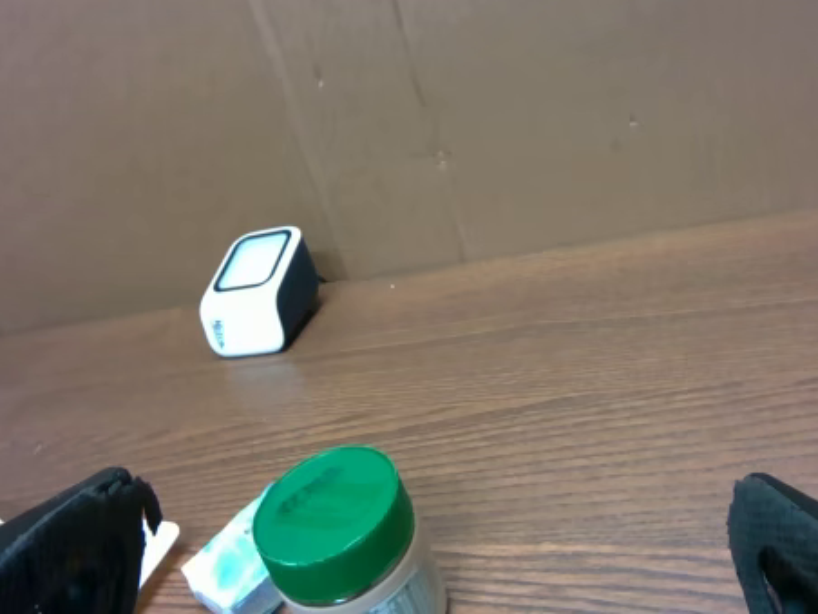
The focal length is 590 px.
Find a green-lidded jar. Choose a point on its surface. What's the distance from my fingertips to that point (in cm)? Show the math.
Where the fingertips would meet: pixel (449, 501), depth ~ 9.5 cm
Green-lidded jar: pixel (341, 544), depth ~ 22.8 cm
Ahead = object depth - fingertip depth = 22.8 - 9.5 = 13.3 cm
Right of the fingertips ~ -4.2 cm
Down from the fingertips ~ 6.6 cm
Distance = sqrt(ahead**2 + right**2 + down**2) = sqrt(13.3**2 + (-4.2)**2 + 6.6**2) = 15.4 cm
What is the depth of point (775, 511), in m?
0.082
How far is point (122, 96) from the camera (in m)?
0.666
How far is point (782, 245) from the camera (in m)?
0.516
